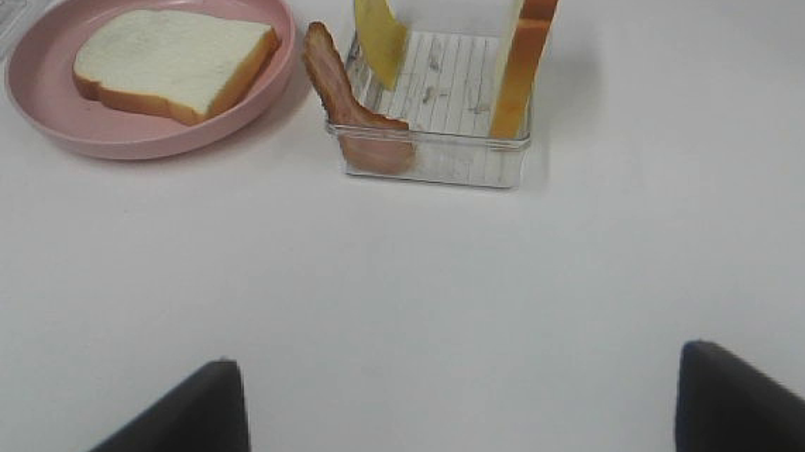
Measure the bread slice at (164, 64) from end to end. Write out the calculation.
Physical size ≈ 12.7 cm
Opposite edges: (78, 51), (254, 78)
Apparent size = √((254 - 78)² + (78 - 51)²) = 178 px
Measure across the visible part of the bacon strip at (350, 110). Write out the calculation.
Physical size ≈ 9.7 cm
Opposite edges: (303, 54), (401, 171)
Apparent size = √((401 - 303)² + (171 - 54)²) = 153 px
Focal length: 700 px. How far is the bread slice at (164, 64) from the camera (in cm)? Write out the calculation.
Depth = focal length × physical size / apparent size = 700 × 12.7 / 178 = 49.9 cm
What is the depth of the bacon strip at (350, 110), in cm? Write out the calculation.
Depth = focal length × physical size / apparent size = 700 × 9.7 / 153 = 44.4 cm
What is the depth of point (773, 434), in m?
0.087
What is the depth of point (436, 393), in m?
0.380
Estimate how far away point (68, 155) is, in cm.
49.2
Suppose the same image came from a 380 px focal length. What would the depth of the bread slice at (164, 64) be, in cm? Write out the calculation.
Depth = focal length × physical size / apparent size = 380 × 12.7 / 178 = 27.1 cm
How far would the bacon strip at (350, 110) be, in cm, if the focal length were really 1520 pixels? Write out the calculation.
Depth = focal length × physical size / apparent size = 1520 × 9.7 / 153 = 96.4 cm
